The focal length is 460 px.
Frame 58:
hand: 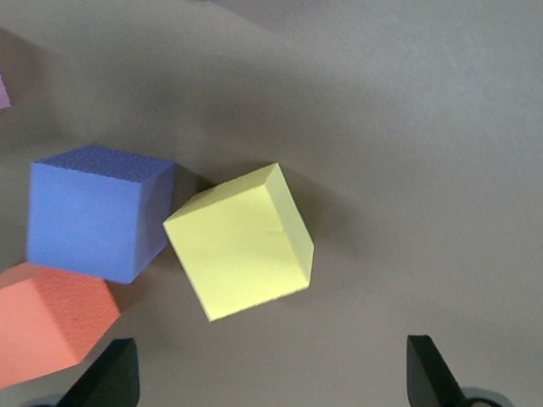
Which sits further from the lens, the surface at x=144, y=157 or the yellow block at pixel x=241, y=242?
surface at x=144, y=157
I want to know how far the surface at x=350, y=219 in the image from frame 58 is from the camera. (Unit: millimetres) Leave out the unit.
295
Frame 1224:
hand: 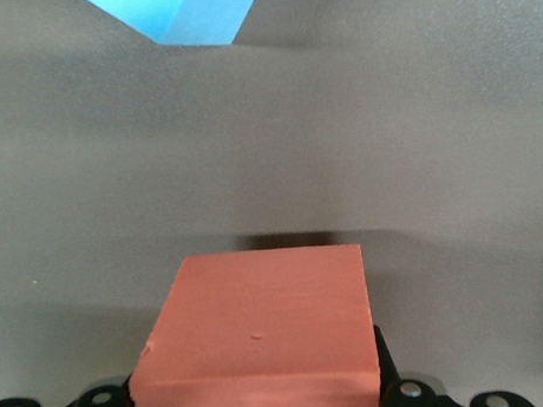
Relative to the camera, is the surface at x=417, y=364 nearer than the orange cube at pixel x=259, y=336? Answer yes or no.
no
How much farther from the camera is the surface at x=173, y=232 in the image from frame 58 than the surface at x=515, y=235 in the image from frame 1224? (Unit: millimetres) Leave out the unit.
85
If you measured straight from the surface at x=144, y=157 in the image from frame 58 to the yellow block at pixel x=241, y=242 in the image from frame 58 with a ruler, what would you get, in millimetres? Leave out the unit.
98
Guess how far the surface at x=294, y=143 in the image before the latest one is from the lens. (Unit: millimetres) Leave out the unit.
286
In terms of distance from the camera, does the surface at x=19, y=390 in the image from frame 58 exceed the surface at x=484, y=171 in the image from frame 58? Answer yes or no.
yes
